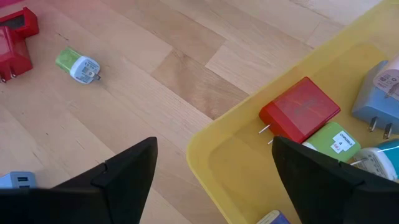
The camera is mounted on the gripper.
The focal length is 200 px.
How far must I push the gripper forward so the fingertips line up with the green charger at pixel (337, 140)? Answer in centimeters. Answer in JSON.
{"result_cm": 5.4}
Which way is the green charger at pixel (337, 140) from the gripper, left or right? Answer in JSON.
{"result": "right"}
